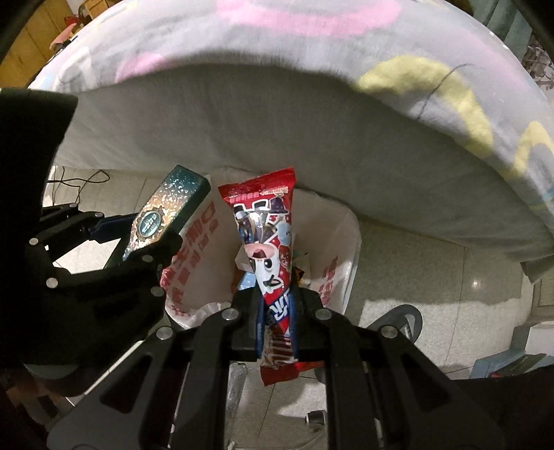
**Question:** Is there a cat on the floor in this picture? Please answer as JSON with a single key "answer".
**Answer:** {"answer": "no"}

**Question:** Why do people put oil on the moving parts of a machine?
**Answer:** Oil reduces friction between the parts, so they move smoothly and wear out more slowly.

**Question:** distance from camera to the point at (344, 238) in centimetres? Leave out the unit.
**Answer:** 27.7

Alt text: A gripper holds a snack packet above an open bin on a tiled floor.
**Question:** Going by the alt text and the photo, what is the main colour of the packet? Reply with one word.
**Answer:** Red

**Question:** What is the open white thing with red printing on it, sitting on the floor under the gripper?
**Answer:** It looks like a waste bin with some rubbish inside.

